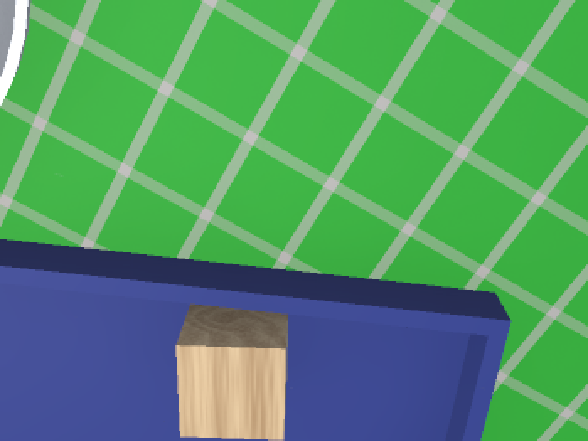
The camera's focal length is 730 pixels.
Q1. Which is closer: pixel column 270, row 362, the tray @ column 90, row 425?
A1. pixel column 270, row 362

Q2. Tell me how far into the scene the cube @ column 233, row 372 sits, measured from the camera.
A2. about 22.9 cm

Q3. Please tell me the depth of pixel column 260, row 396 as seen from the camera.
A3. about 23.2 cm

Q4. Pixel column 395, row 414: how much farther than pixel column 484, row 76?
A4. about 3.8 cm

Q5. What's the range from the camera to pixel column 339, row 196?
A5. about 24.9 cm

Q6. How far is the tray @ column 90, row 425 from the cube @ column 233, row 372?
A6. about 8.4 cm

Q7. Let me know the depth of pixel column 408, row 290.
A7. about 25.3 cm

